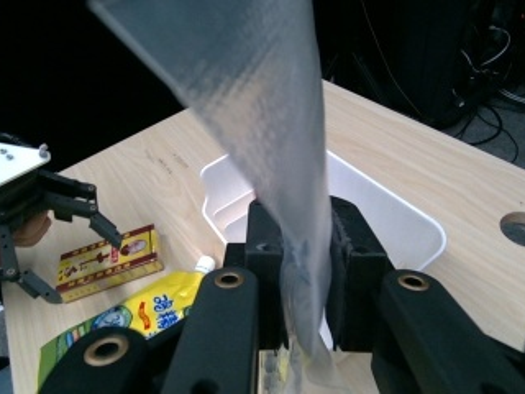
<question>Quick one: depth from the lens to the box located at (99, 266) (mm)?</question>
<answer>416 millimeters</answer>
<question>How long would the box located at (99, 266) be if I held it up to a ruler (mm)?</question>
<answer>122 millimeters</answer>
